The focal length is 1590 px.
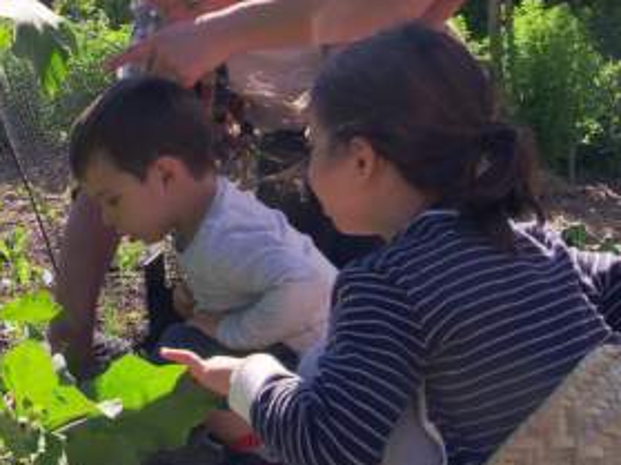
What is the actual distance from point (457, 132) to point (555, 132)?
4974mm

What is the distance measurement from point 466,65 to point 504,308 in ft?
1.13

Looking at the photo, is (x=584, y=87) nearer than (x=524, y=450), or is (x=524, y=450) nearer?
(x=524, y=450)

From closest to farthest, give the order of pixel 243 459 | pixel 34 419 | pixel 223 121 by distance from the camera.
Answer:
pixel 34 419 < pixel 243 459 < pixel 223 121

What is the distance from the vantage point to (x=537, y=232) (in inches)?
84.5

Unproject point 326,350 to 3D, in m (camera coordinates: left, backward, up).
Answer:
(-0.02, -2.00, -0.15)

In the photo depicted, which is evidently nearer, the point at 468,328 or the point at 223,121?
the point at 468,328

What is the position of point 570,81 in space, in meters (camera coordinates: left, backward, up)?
(-1.12, -7.00, 0.66)

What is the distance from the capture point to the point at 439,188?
2.10 m

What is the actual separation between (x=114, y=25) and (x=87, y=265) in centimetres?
664

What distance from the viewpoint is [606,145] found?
7460 millimetres

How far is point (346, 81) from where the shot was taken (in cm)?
209

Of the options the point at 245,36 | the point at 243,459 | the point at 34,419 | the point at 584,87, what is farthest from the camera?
the point at 584,87

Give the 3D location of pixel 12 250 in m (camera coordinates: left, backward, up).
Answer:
(0.61, -3.23, -0.04)

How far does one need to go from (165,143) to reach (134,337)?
103 cm

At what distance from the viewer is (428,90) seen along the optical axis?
2060 mm

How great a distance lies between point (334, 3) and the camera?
2269 millimetres

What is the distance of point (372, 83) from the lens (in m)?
2.06

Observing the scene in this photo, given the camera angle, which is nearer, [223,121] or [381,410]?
[381,410]

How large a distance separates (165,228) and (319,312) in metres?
0.33

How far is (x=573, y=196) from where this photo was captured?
6729 mm

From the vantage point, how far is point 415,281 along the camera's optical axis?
6.41 ft

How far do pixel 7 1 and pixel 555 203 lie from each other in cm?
490
